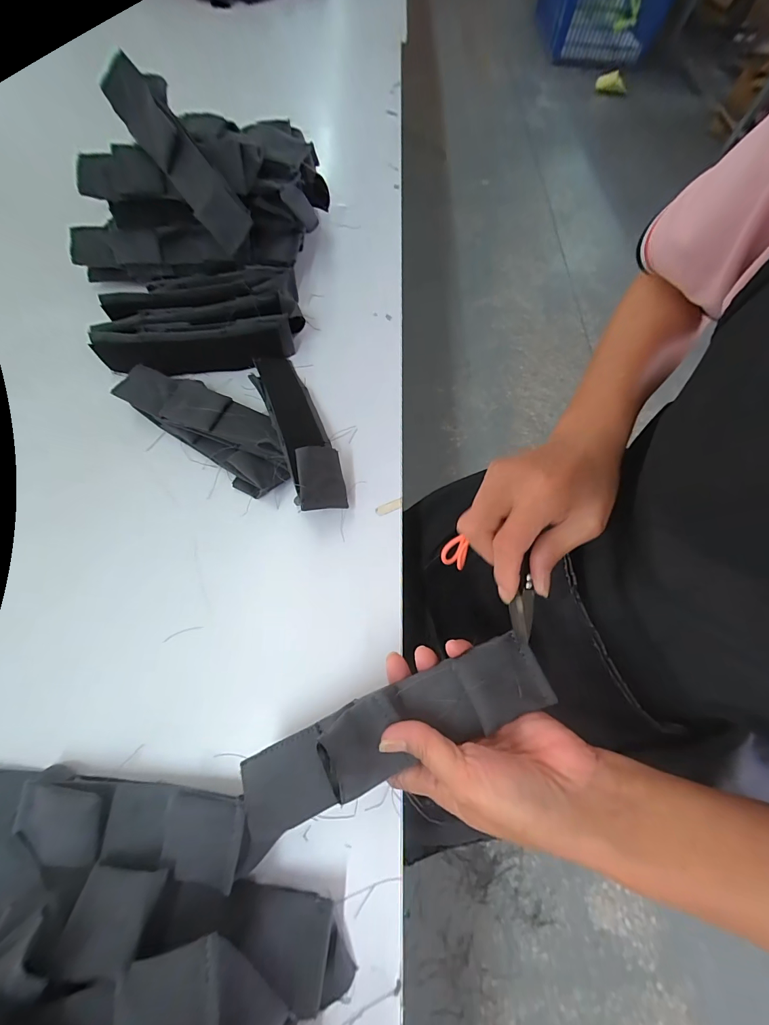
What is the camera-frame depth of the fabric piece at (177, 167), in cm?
40.7
